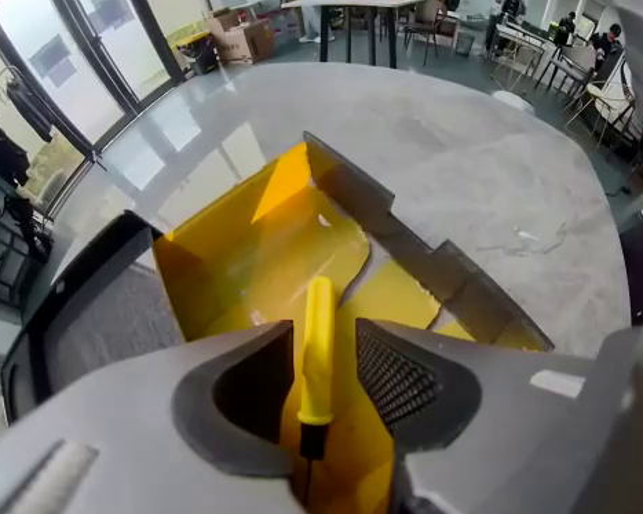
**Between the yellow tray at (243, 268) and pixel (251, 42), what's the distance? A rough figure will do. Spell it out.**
three hundred three centimetres

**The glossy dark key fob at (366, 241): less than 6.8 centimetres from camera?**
no glossy dark key fob visible

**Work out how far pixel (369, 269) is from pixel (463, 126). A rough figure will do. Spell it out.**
twenty-two centimetres

